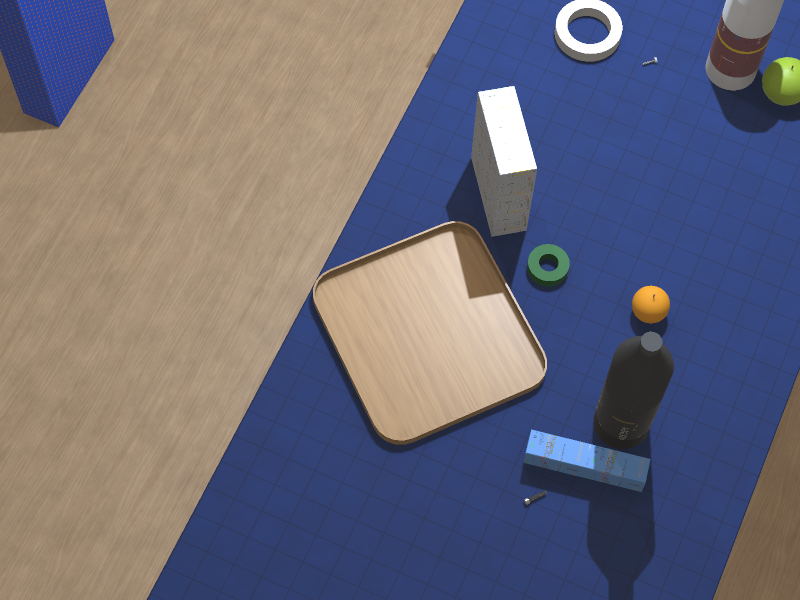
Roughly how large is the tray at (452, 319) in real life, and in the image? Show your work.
Actual size ≈ 29.9 cm
Edge pixels: (346, 371), (510, 291)
Size in pixels = sqrt((510 - 346)^2 + (371 - 291)^2) = 182 px
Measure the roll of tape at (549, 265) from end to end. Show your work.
Actual size ≈ 6.8 cm
Edge pixels: (527, 265), (569, 265)
Size in pixels = 569 - 527 = 42 px
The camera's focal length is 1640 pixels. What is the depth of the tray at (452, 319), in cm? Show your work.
Distance from the camera = focal length * actual size / size in pixels = 1640 * 29.9 / 182 = 269.4 cm
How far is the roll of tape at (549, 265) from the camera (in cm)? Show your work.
Distance from the camera = focal length * actual size / size in pixels = 1640 * 6.8 / 42 = 265.5 cm
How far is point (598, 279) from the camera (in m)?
2.664
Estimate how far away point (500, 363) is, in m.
2.594
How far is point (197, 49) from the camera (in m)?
3.732
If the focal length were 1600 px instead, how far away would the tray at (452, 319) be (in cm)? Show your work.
Distance from the camera = focal length * actual size / size in pixels = 1600 * 29.9 / 182 = 262.9 cm
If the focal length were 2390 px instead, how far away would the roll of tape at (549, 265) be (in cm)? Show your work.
Distance from the camera = focal length * actual size / size in pixels = 2390 * 6.8 / 42 = 387.0 cm
